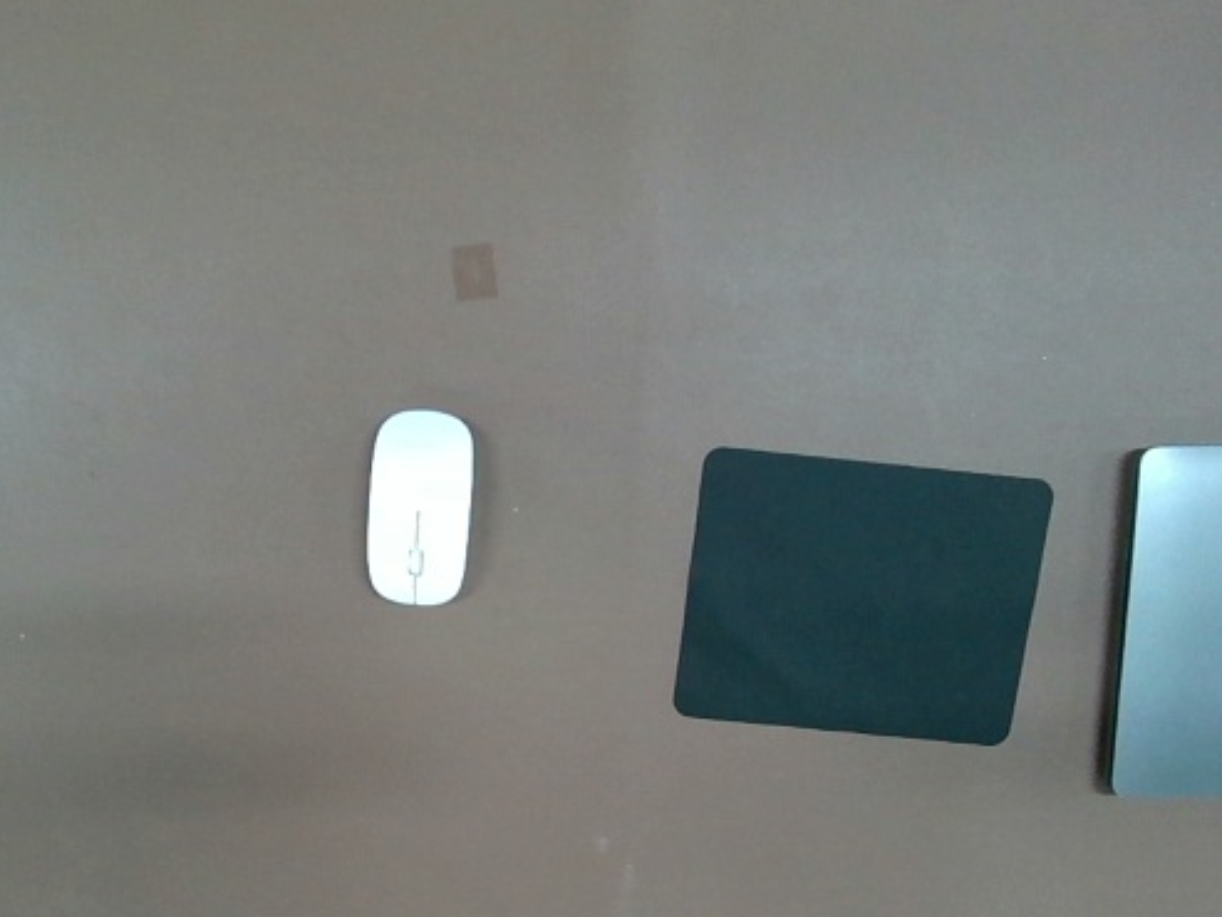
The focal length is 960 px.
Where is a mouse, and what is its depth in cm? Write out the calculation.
Location: (422, 457)
Endpoints: (413, 606), (425, 410)
Span in pixels = √((425 - 413)² + (606 - 410)²) = 196 px
Physical span ≈ 11.3 cm
Depth = focal length · physical span / span in pixels = 960 · 11.3 / 196 = 55.3 cm
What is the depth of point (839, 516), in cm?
56.3
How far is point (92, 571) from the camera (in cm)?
57.6
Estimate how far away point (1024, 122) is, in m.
0.53
